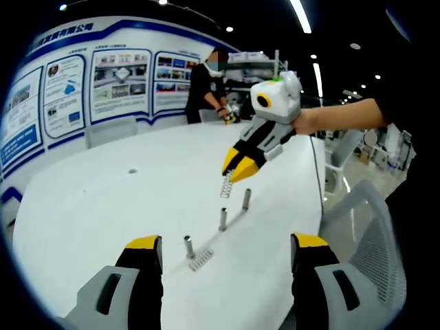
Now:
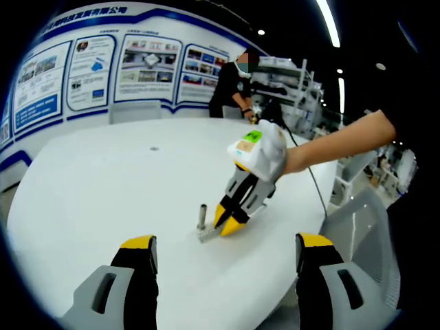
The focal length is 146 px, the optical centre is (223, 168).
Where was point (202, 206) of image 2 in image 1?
[185, 238]
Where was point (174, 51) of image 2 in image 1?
[144, 61]
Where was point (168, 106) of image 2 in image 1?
[145, 119]
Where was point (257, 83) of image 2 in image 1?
[231, 81]
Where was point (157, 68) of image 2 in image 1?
[129, 81]
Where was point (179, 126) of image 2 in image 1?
[156, 139]
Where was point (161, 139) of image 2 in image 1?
[139, 158]
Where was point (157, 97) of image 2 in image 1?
[132, 112]
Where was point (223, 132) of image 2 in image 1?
[203, 138]
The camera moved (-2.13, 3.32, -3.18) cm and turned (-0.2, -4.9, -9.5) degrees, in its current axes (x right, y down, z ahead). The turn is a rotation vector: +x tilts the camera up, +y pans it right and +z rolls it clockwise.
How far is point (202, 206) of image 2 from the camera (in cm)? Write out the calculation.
Same point in image 1: (185, 238)
Lens distortion: too large to triangulate
Estimated depth ~ 23.9 cm
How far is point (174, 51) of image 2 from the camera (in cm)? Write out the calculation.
Same point in image 1: (144, 61)
Lens distortion: too large to triangulate
Estimated depth ~ 158.2 cm
